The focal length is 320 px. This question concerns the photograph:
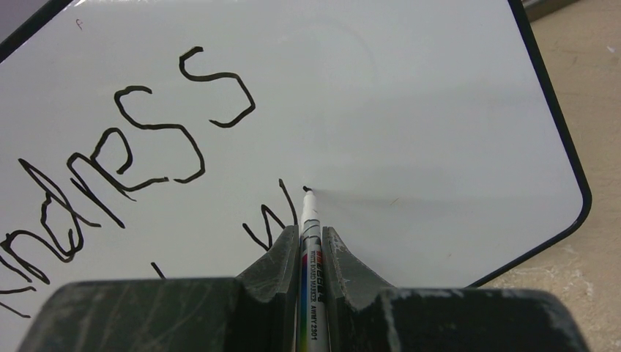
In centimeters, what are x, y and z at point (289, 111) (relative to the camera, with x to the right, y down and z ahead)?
(-1.5, -3.9, 17.9)

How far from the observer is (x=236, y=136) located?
0.599 feet

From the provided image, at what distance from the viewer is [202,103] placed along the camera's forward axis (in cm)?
17.5

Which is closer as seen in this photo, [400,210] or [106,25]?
[106,25]

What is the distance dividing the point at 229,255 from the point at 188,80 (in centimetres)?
11.1

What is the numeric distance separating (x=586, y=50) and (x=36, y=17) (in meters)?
0.399

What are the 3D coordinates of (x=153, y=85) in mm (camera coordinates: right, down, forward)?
(-88, -51, 170)

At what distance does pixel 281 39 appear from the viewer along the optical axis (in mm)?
165

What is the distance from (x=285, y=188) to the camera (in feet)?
0.643

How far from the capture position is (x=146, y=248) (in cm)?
20.5

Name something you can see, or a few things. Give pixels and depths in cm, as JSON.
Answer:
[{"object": "white marker", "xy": [309, 242], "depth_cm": 13.1}]

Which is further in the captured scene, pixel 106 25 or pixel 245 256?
pixel 245 256

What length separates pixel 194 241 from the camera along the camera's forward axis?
0.205 m

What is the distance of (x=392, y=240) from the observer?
21.4 cm

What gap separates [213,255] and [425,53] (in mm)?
178

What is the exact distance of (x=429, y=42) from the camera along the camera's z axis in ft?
0.559

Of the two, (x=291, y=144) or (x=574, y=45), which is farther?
(x=574, y=45)

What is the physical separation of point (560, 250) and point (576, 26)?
209mm
